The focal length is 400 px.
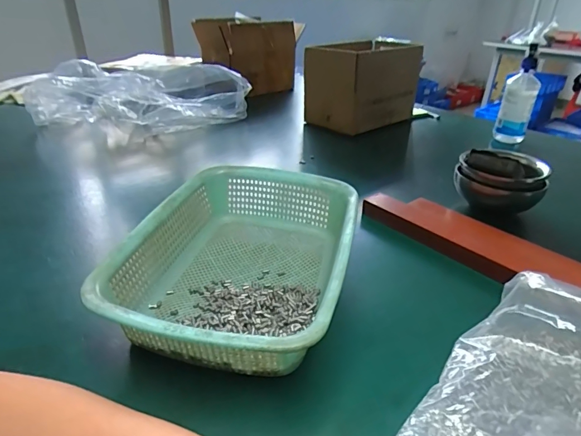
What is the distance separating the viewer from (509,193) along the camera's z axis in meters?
0.603

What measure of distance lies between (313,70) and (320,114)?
0.356ft

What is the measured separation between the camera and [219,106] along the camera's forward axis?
39.93 inches

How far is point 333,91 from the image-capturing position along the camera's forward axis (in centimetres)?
96.5

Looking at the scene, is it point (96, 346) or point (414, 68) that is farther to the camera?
point (414, 68)

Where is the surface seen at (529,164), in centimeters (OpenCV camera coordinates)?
(37.9, -8.4, 63.3)

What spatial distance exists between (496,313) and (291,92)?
3.873 feet

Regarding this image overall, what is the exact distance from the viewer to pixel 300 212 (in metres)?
0.559

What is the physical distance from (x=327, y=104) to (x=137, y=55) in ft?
2.922

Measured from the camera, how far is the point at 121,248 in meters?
0.392

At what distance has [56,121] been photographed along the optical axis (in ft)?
3.426

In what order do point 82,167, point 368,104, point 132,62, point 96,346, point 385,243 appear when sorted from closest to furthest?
point 96,346
point 385,243
point 368,104
point 82,167
point 132,62

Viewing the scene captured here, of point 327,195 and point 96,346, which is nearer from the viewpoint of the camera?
point 96,346

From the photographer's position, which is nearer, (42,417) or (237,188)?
(42,417)

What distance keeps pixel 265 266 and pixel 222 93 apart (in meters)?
0.625

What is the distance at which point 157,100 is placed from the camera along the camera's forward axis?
100.5 cm

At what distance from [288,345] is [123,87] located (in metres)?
0.967

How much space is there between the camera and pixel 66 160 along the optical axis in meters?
1.041

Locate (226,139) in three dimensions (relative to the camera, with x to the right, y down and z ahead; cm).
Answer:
(-16.2, -19.8, 100.4)

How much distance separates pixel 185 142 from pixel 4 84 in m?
0.641

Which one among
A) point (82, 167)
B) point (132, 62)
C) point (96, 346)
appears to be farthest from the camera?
point (132, 62)

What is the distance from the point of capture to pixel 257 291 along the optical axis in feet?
1.465

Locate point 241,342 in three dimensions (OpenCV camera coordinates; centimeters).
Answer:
(-3.6, 9.2, 29.5)
